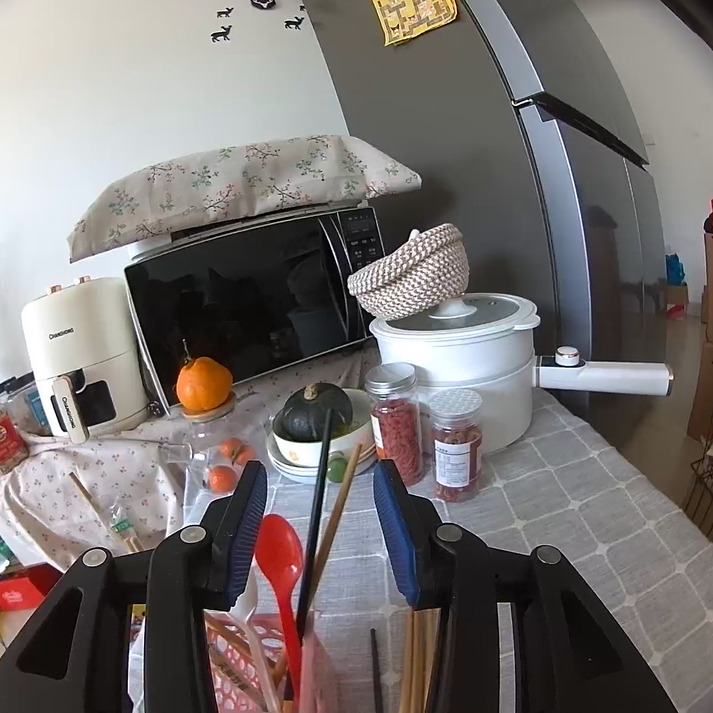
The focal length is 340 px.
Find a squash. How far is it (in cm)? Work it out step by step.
Pixel: (302, 416)
Edges: (279, 418), (351, 405)
Size in the image = sqrt((351 - 279)^2 + (418 - 405)^2) = 73 px
Physical size: about 10.0 cm
Distance = focal length * physical size / size in the image = 340 * 10.0 / 73 = 46.6 cm
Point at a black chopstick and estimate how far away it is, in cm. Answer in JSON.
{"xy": [373, 639], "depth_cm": 22.2}
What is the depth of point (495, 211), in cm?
50.7
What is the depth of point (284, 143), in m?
0.460
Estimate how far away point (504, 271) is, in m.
0.543
